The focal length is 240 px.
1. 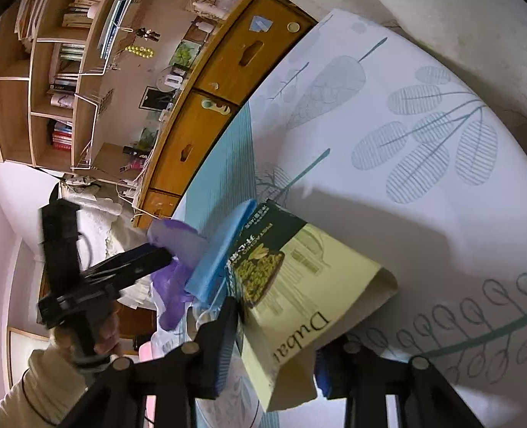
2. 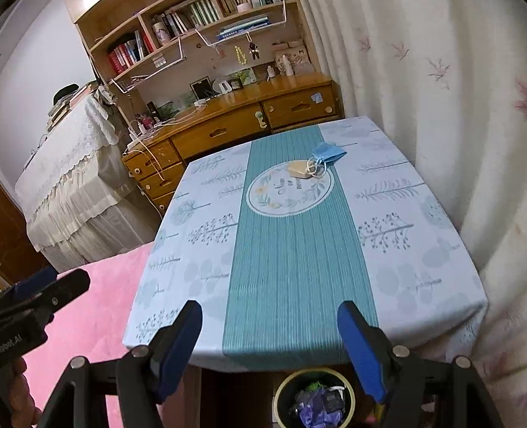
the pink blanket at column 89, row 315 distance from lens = 62.4 centimeters
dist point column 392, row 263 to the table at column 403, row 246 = 3.9 centimeters
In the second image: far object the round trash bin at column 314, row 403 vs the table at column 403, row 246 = the round trash bin
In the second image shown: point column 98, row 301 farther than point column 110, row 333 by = 11.6 centimeters
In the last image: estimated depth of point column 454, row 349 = 27.8 centimeters
